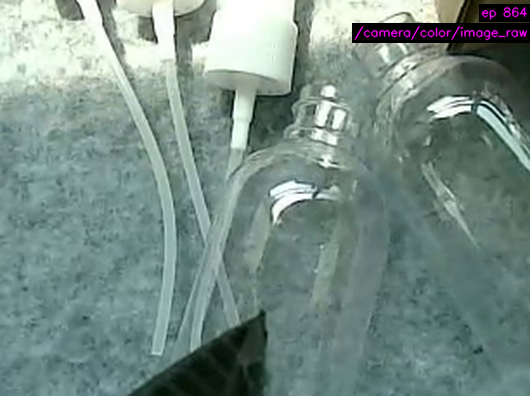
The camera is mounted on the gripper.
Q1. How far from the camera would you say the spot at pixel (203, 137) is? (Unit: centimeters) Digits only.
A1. 21.3

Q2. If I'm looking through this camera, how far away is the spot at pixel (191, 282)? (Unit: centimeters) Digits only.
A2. 20.6

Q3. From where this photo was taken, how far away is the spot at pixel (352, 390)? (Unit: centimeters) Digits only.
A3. 19.8

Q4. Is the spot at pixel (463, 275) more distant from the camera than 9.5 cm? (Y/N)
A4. Y

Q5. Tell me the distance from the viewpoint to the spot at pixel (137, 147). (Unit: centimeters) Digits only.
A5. 21.4

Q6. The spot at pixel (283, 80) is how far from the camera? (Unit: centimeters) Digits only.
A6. 20.1

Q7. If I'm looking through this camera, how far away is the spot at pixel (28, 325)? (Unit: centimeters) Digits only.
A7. 20.7

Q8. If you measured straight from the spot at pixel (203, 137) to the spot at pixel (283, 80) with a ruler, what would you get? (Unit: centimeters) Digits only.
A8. 2.8

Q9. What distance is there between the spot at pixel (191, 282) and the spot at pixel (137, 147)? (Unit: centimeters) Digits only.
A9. 4.0

